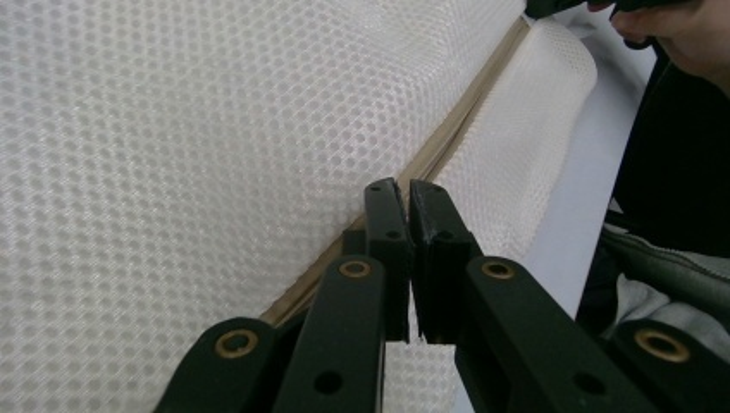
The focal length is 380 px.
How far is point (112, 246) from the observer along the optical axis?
0.115m

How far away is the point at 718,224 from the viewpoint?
358 millimetres

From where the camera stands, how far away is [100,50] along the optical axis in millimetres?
126

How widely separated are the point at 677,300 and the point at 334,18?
1.283ft

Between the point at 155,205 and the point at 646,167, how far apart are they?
46.5cm

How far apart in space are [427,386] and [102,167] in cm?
13.3

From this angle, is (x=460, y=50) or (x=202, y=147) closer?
(x=202, y=147)

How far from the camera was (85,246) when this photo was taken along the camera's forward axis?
0.111 metres

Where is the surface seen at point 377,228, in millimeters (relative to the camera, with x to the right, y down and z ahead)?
(3, 5, 88)

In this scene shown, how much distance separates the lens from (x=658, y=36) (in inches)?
11.15

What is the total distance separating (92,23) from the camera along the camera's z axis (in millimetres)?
126

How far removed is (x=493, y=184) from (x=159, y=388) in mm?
172

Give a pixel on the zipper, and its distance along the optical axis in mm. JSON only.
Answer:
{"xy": [448, 145], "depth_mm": 190}

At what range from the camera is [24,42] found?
115 millimetres

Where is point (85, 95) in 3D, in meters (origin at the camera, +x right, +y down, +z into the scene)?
(-0.091, -0.036, 0.120)

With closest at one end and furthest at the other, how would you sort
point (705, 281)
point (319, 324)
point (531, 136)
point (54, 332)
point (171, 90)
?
point (319, 324)
point (54, 332)
point (171, 90)
point (531, 136)
point (705, 281)

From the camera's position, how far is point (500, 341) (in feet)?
0.195

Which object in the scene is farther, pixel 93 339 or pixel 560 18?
pixel 560 18
